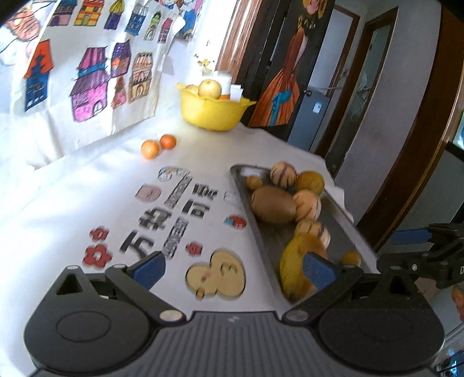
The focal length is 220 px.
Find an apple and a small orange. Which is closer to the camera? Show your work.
Apple: pixel (210, 88), depth ≈ 43.3 cm
Small orange: pixel (150, 148), depth ≈ 33.8 cm
Compare the depths: 33.8 < 43.3
Answer: small orange
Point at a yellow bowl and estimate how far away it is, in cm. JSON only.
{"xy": [208, 113], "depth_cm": 48.7}
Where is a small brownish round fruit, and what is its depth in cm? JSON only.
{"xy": [351, 257], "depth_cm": 24.8}
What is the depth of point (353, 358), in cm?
3.4
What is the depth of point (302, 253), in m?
0.197
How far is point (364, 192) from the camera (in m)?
1.222
